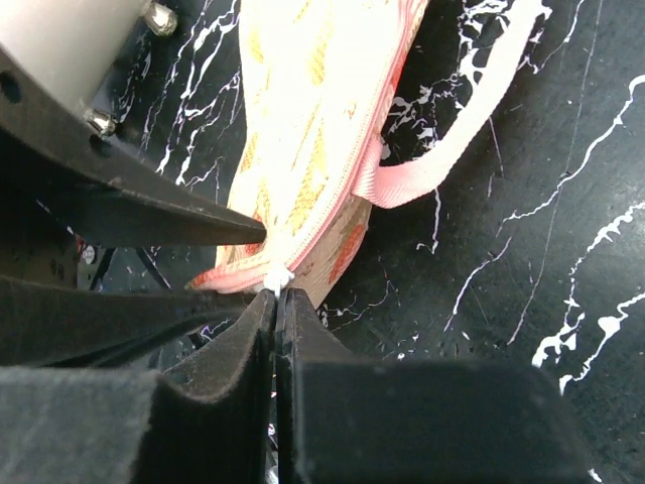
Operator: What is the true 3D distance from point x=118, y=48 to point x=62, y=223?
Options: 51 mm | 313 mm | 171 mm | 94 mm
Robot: 313 mm
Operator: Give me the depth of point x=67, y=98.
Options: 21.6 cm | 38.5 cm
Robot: 38.5 cm
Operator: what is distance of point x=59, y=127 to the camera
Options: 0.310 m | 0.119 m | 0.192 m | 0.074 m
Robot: 0.119 m
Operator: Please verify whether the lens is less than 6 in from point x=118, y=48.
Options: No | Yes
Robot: No
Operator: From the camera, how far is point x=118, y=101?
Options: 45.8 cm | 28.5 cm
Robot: 45.8 cm
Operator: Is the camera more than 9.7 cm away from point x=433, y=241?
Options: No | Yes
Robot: Yes
